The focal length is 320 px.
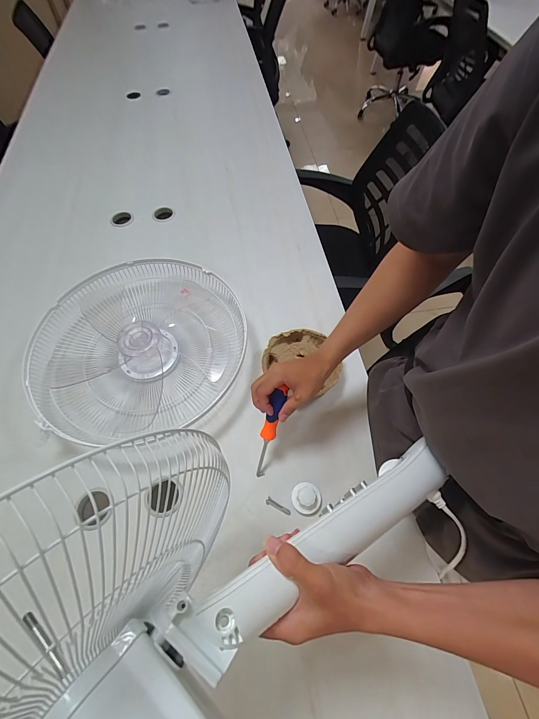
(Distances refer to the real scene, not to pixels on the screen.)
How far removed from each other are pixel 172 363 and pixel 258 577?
0.493 m

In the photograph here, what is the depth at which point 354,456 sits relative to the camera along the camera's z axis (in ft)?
1.977

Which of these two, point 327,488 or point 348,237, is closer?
point 327,488

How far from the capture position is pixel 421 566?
0.507 m

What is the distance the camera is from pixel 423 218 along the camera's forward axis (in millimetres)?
303

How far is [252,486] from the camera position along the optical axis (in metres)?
0.573

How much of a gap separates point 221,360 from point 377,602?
50.1cm

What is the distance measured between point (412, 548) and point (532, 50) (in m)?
0.598

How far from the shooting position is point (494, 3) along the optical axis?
1570 mm

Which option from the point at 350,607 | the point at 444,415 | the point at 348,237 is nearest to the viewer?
the point at 350,607

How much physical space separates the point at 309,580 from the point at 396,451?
26.6cm

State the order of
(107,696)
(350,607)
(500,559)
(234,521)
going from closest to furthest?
(107,696), (350,607), (500,559), (234,521)

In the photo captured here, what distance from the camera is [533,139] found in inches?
7.82

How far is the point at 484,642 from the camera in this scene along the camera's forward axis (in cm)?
26.5

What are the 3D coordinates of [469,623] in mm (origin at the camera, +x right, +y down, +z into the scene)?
(173, 229, 275)

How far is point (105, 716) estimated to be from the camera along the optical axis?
0.715 feet

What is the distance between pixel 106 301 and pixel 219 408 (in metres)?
0.395

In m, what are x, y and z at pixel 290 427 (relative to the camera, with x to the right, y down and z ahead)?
(0.043, 0.138, 0.640)

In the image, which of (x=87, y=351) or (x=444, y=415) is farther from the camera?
(x=87, y=351)

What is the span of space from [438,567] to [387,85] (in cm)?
279.5

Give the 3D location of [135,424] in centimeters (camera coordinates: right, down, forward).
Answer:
(-26.6, 12.9, 62.9)

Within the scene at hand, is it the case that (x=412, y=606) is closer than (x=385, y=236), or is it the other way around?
(x=412, y=606)

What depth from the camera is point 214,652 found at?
0.273m
